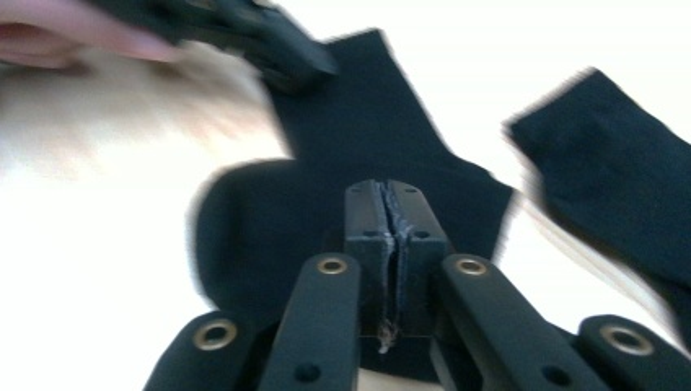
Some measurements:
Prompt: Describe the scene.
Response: Dark fabric items that look like socks lie on a pale, brightly lit surface. A black gripper with closed jaws points in from the bottom of the view. At the top left, a blurry hand is next to another dark mechanical part.

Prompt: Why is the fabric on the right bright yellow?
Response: It isn't yellow; it's dark, nearly black.

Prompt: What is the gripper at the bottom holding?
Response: Nothing clearly visible; its jaws look closed.

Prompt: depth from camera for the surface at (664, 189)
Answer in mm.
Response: Approx. 157 mm.

